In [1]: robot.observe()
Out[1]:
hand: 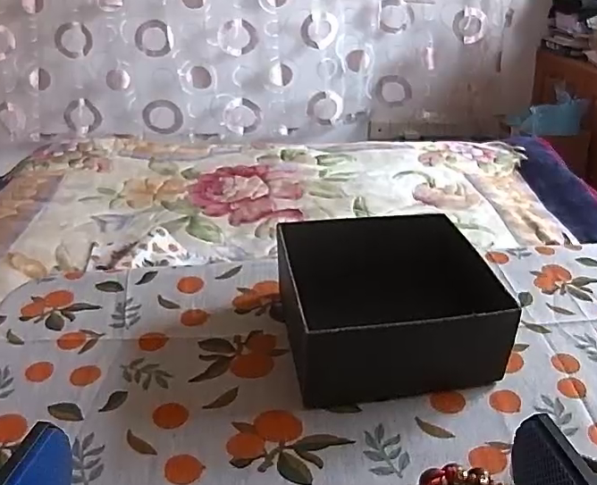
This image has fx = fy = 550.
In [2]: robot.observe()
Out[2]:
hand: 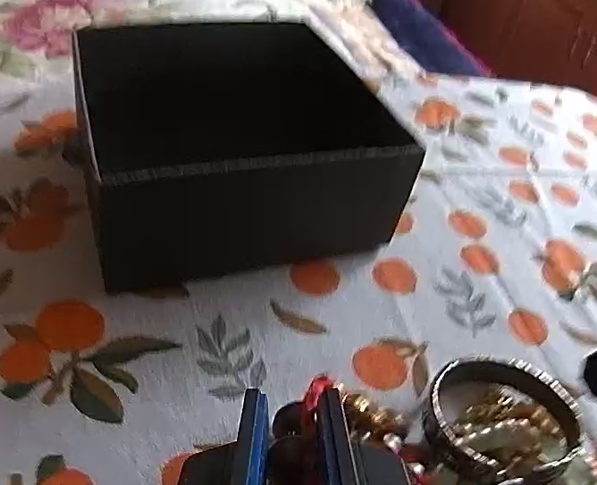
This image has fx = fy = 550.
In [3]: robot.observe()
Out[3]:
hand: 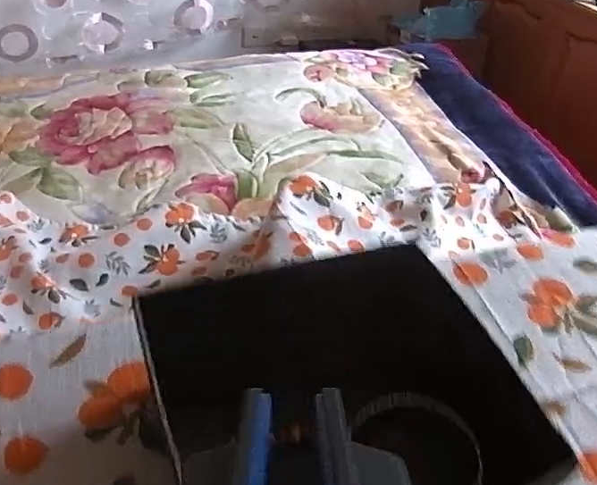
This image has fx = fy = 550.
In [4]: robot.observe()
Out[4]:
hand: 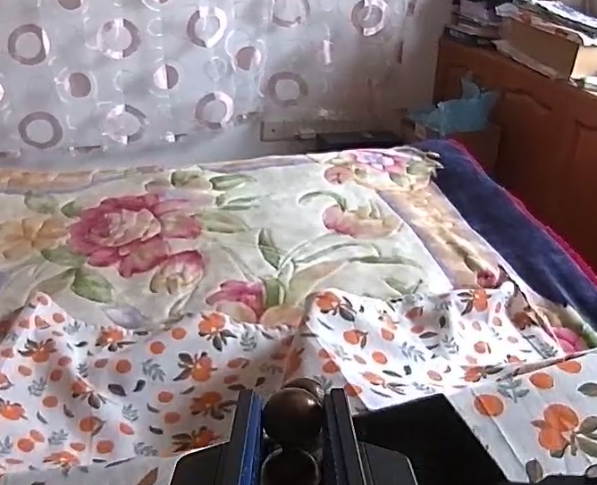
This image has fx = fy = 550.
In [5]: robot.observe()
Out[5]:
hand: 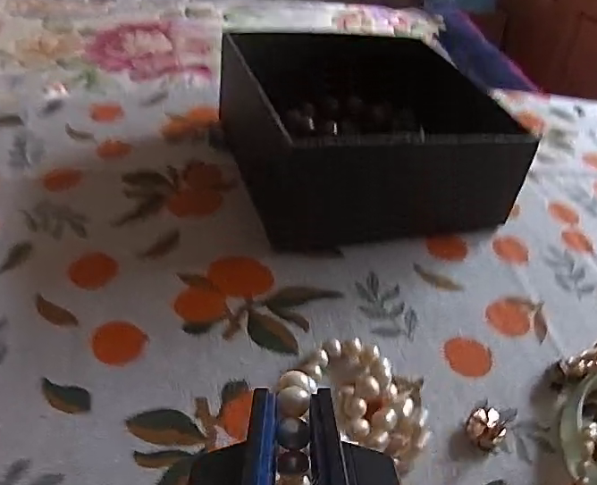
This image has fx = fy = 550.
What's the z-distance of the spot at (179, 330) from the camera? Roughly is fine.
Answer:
205 mm
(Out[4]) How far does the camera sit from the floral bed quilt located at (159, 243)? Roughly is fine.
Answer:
1026 mm
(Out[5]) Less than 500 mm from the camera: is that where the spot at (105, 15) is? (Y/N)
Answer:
N
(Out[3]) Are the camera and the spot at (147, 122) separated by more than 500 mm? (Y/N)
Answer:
Y
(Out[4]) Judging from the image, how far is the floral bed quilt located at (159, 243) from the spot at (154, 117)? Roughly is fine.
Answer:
1084 mm
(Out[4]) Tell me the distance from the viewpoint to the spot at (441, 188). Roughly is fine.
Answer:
1325 mm
